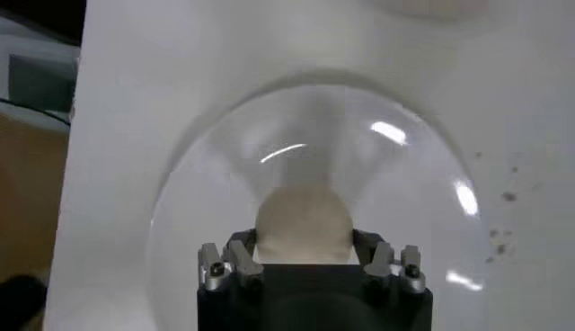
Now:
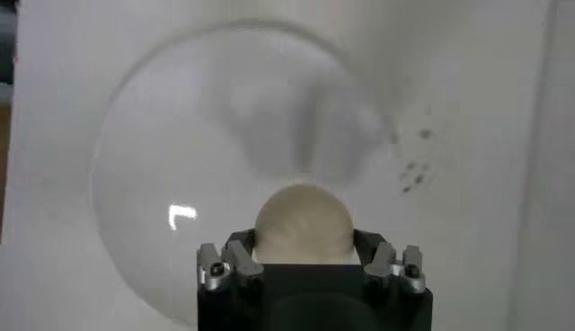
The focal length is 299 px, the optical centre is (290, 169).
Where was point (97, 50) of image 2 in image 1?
[158, 105]
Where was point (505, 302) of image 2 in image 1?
out of view
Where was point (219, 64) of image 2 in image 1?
[290, 122]
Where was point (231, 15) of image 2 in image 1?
[302, 67]
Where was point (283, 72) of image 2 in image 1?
[358, 131]
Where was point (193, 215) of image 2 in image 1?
hidden
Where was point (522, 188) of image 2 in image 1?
out of view
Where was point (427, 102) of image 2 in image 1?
[511, 163]
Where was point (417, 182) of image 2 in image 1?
[499, 251]
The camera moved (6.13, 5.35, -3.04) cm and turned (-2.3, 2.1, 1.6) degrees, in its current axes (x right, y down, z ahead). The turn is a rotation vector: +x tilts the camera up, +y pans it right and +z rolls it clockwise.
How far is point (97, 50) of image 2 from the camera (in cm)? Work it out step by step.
Match in image 1: (158, 105)
Lens distortion: small
With the camera's turn undone = (158, 105) rotated by (2.3, -2.1, -1.6) degrees = (141, 95)
Shift in y = 95 - 50 = 45 px
Pixels from centre = 95 - 169 = -74 px
Depth = (focal length * move down - pixels from centre * move ahead) / shift = (299 * 5.35 - (-74) * (-3.04)) / 45 = (1599.65 - 224.96) / 45 = 1374.69 / 45 = 30.5 cm
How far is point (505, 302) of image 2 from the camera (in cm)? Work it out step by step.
Match in image 1: out of view, so can't triangulate
Estimated depth: about 37.8 cm
